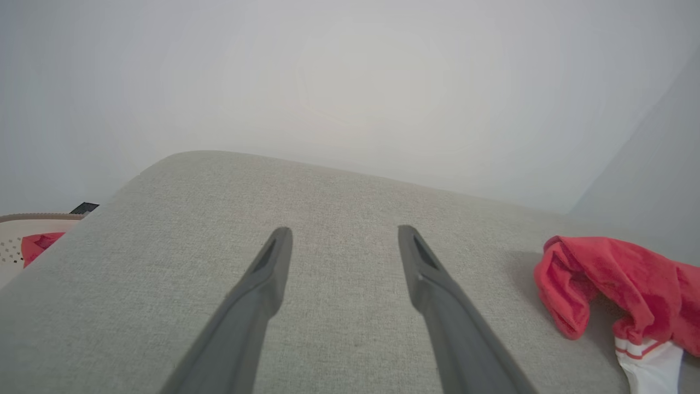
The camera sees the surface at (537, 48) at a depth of 20.3in.
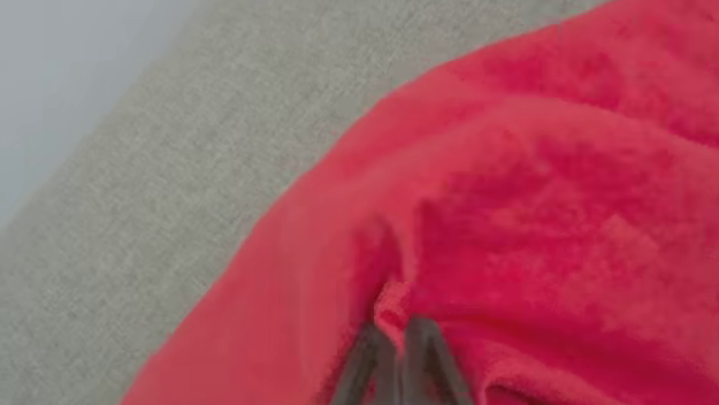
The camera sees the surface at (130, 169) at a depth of 9.8in.
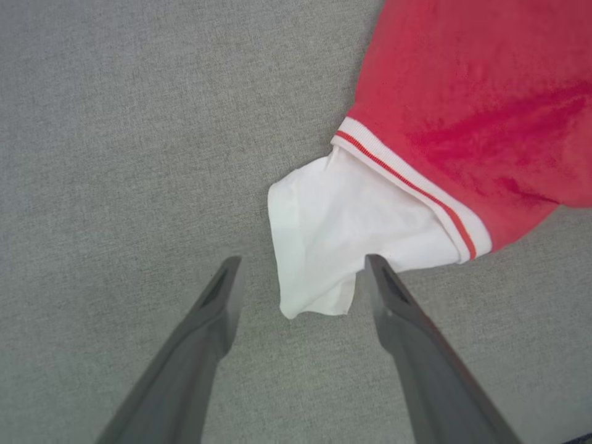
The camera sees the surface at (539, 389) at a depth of 6.7in.
